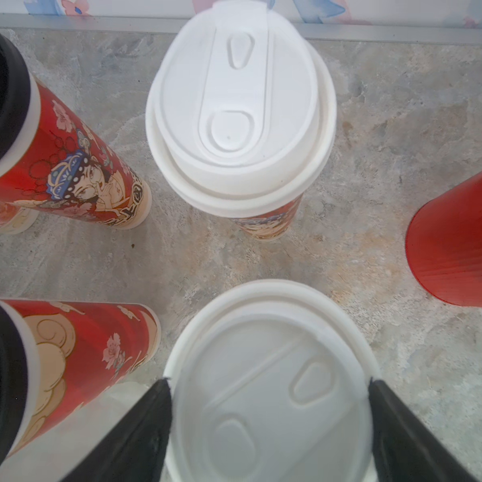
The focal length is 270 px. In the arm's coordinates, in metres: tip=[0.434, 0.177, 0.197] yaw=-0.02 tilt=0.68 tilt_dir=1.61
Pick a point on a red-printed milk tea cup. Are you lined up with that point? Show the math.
Red-printed milk tea cup: at (268, 408)
Spot straight below the gripper: (277, 388)
Offset right in the picture ~ -0.003 m
Offset up in the picture ~ -0.007 m
Picture right, in the arm's axes = (cos(yaw), sin(yaw)) = (cos(-0.02), sin(-0.02)) = (1.000, -0.020)
Picture up, in the arm's axes = (-sin(yaw), cos(yaw)) = (0.020, 1.000)
Move = offset right * picture right + offset up * picture up = -0.003 * (1.000, -0.020) + (-0.007) * (0.020, 1.000) = (-0.003, -0.007) m
Goal = tip + move = (0.434, 0.177) + (-0.003, -0.007) = (0.431, 0.170) m
Distance to move = sqrt((-0.003)**2 + (-0.007)**2) = 0.008 m
Lined up (within 0.02 m)? 0.008 < 0.02, so yes
